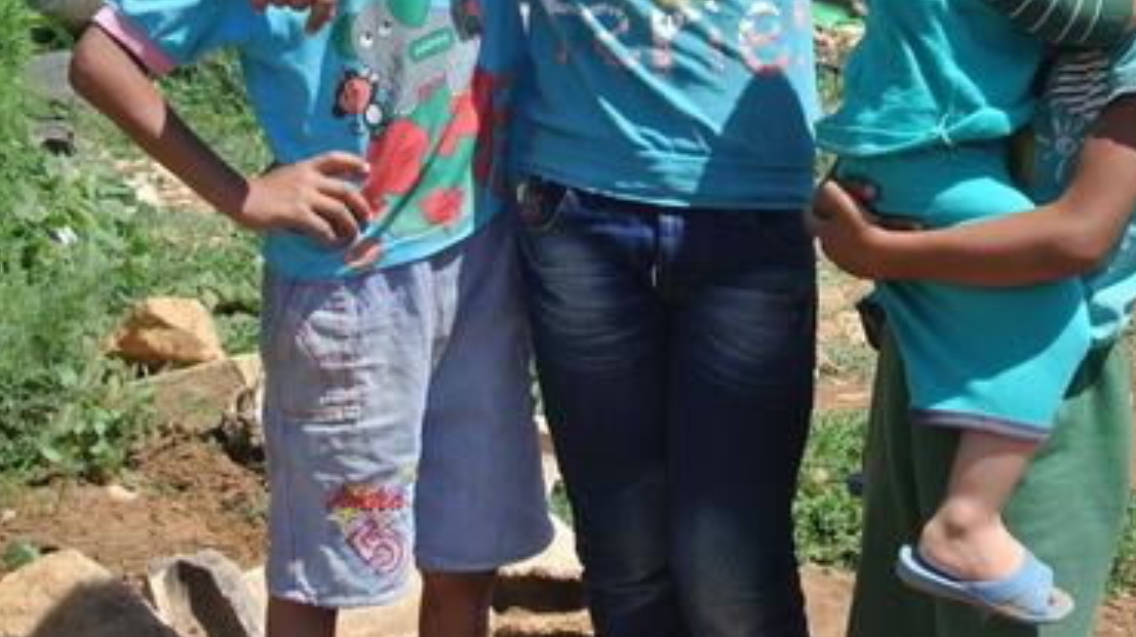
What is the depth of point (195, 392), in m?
3.861
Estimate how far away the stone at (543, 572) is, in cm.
323.8
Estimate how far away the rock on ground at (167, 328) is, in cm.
399.6
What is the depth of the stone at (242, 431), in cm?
378.9
